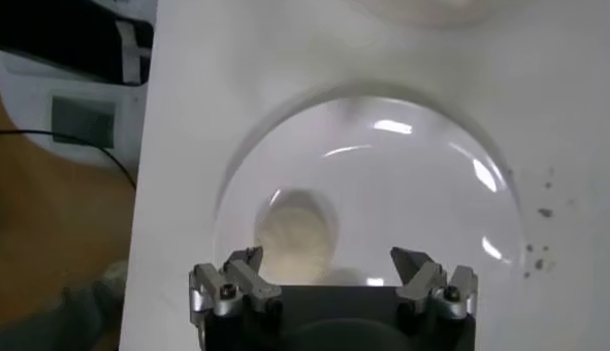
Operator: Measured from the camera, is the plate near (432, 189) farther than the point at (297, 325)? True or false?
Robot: True.
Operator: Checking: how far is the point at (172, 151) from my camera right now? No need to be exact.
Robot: 14 inches.
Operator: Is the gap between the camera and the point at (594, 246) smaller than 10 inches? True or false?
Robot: False.
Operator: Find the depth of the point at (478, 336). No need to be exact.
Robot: 14 inches.
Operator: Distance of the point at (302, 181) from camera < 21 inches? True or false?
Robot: True.
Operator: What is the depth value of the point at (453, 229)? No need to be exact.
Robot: 14 inches.
